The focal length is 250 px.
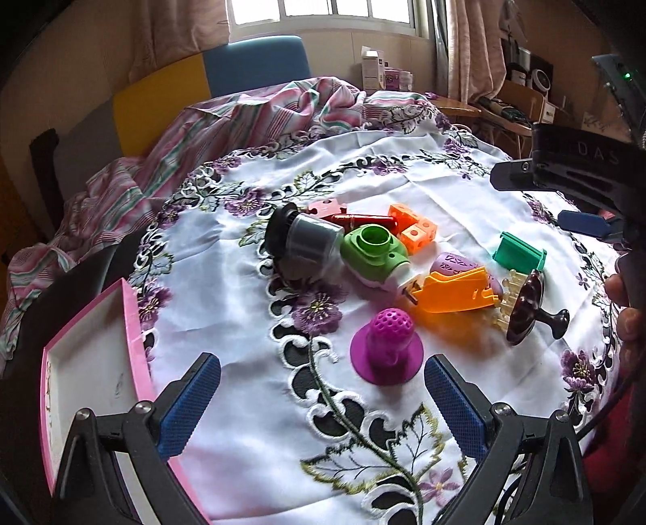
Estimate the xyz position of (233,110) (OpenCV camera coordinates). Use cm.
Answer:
(-20.4, -40.5, 45.3)

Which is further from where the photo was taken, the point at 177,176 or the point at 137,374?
the point at 177,176

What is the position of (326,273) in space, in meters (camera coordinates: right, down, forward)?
(0.006, -0.009, 0.242)

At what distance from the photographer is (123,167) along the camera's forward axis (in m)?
0.506

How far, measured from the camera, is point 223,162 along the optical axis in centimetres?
41.0

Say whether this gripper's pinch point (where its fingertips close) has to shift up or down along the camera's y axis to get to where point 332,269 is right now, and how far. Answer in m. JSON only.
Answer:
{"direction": "up", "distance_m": 0.048}

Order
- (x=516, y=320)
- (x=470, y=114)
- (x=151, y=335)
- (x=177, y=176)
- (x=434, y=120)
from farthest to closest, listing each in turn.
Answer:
(x=470, y=114) → (x=177, y=176) → (x=434, y=120) → (x=151, y=335) → (x=516, y=320)

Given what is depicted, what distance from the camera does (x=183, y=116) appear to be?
534 millimetres

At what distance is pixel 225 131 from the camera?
1.558ft

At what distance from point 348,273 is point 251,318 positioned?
100 millimetres

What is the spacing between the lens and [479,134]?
111.3 cm

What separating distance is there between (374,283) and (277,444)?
154 millimetres

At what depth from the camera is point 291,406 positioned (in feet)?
0.526

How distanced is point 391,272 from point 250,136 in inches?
18.29

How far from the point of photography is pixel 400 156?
401 mm

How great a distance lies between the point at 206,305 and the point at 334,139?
1.244 ft

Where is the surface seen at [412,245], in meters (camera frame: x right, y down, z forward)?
(0.095, -0.038, 0.242)

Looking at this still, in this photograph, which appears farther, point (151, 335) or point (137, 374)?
point (151, 335)

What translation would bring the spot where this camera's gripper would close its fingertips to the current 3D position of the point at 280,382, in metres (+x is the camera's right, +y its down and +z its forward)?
(-0.030, 0.040, 0.043)

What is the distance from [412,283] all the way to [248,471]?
19.4 cm

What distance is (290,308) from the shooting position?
217 millimetres

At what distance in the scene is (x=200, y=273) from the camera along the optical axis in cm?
25.6

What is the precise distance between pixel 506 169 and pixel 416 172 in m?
0.281

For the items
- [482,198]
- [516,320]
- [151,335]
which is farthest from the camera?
[482,198]

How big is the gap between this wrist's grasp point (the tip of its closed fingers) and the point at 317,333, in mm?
68

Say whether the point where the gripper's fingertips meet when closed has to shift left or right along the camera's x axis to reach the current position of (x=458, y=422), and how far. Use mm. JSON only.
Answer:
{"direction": "right", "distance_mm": 51}

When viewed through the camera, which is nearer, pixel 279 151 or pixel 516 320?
pixel 516 320
